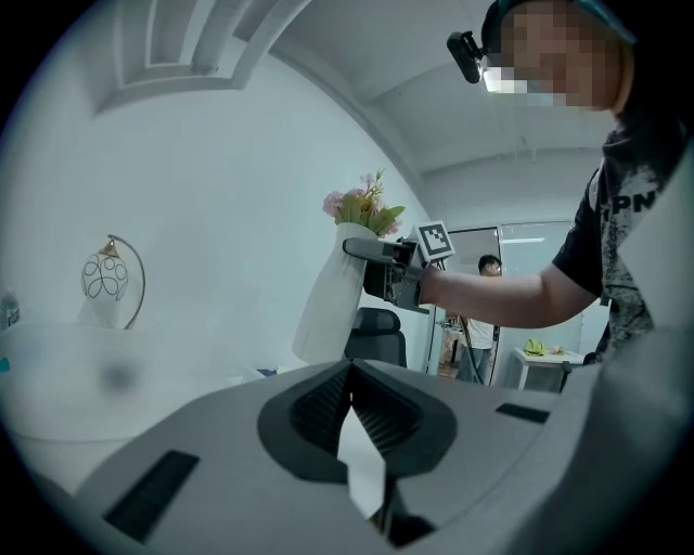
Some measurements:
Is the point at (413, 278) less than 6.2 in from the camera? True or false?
false
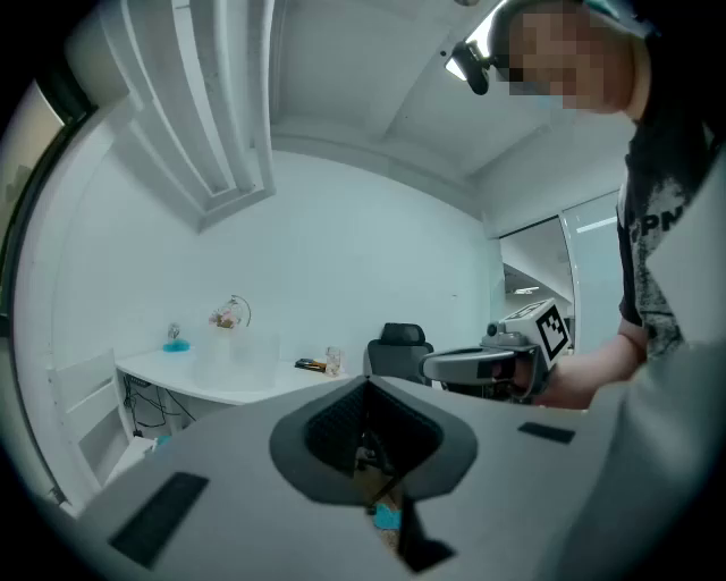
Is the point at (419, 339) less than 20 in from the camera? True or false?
false
